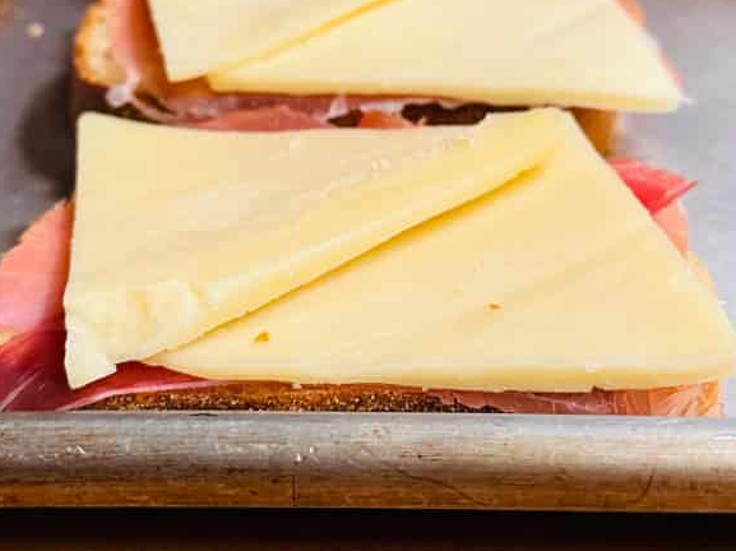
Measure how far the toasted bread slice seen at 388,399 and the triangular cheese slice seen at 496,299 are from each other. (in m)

About 0.023 meters.

